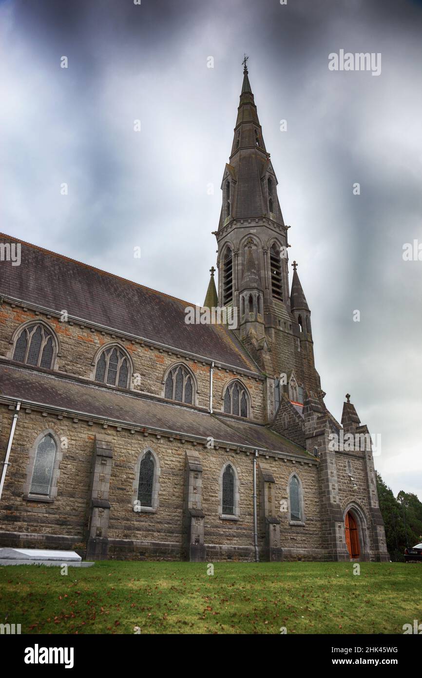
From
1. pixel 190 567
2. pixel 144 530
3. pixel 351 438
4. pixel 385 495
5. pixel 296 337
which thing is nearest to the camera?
pixel 190 567

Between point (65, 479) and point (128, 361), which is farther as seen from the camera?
point (128, 361)

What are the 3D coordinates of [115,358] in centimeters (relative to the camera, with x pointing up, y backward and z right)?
(-102, -2414, -497)

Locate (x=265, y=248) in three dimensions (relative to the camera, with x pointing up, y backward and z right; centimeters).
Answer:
(762, -3919, 462)

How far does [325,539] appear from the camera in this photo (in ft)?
77.4

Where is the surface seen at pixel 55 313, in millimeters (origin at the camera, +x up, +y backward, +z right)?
(1237, -22484, -7529)

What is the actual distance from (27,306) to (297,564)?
16.2 meters

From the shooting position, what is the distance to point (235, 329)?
35406 mm

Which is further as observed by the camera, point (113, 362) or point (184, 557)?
point (113, 362)

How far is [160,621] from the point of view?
800 cm

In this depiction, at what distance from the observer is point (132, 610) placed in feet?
27.4

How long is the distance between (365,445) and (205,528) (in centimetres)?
1217

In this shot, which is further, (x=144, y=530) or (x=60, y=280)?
(x=60, y=280)

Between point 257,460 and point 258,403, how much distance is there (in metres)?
6.99

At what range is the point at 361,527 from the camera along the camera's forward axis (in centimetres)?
2555

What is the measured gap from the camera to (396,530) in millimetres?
54875

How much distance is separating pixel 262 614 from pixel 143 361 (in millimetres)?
17042

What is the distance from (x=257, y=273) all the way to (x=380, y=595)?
28.5m

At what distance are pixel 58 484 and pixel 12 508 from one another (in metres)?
1.73

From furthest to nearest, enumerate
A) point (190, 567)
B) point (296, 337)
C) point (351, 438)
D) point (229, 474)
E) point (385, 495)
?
point (385, 495) > point (296, 337) > point (351, 438) > point (229, 474) > point (190, 567)

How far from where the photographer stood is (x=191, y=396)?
26.2m

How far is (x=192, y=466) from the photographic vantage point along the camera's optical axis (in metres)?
20.0

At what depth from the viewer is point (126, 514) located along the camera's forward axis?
18047mm
